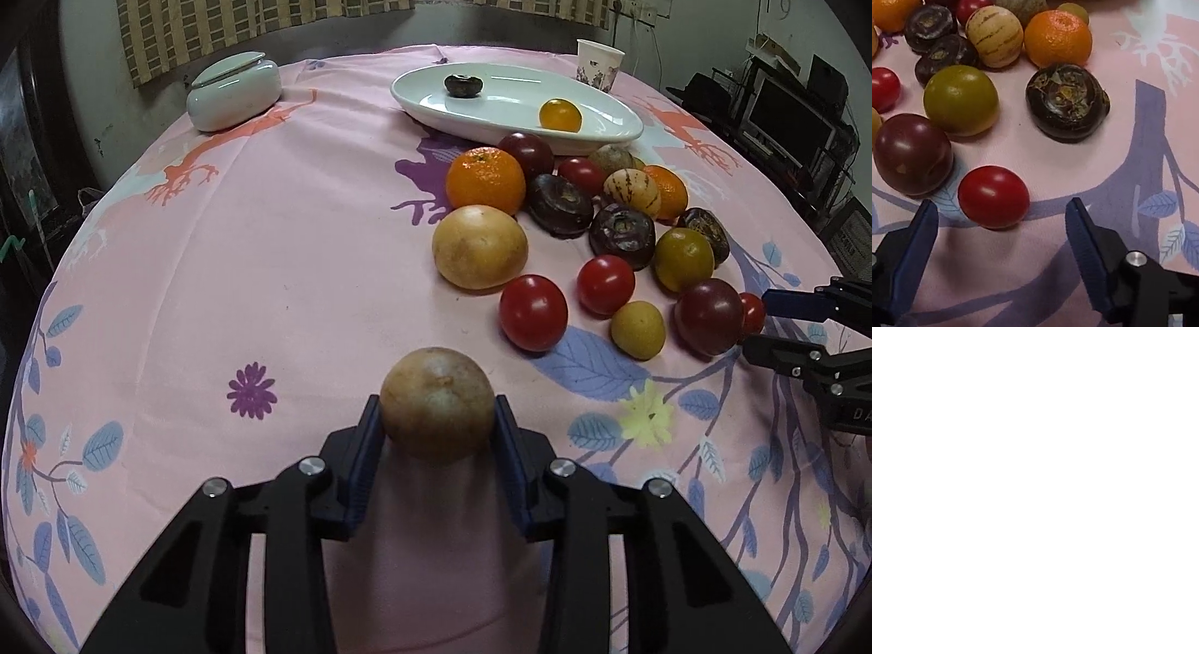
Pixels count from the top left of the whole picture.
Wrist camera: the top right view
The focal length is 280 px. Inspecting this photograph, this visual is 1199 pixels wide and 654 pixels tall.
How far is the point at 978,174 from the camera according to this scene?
0.410ft

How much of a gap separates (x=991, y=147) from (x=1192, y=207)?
0.123m

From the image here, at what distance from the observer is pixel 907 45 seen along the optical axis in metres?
0.191

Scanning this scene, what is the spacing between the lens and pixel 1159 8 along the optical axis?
232mm

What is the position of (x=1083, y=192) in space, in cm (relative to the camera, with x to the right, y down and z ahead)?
(2.6, 1.6, 15.0)

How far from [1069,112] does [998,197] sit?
0.196 ft

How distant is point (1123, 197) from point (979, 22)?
5.19 inches

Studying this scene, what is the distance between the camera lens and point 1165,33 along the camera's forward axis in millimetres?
214

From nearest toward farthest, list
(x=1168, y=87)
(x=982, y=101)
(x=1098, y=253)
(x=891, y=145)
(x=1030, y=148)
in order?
1. (x=1098, y=253)
2. (x=891, y=145)
3. (x=982, y=101)
4. (x=1030, y=148)
5. (x=1168, y=87)

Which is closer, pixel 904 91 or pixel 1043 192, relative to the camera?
pixel 1043 192

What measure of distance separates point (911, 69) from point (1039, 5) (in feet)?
0.336

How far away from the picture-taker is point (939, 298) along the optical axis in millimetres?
119

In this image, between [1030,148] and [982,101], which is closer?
[982,101]

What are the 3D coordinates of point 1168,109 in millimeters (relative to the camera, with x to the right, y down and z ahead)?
(92, -34, 177)

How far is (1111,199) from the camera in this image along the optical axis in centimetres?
14.9

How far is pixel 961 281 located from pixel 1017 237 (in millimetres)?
35

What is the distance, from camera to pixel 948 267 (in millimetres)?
126

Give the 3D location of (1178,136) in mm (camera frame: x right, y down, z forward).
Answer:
(93, -15, 168)

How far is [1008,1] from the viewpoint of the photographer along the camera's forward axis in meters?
0.171

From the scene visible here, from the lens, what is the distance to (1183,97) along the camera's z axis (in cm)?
18.2

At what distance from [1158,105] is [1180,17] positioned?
0.128 m

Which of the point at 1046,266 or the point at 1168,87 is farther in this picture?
the point at 1168,87

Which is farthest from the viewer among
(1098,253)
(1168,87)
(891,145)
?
(1168,87)
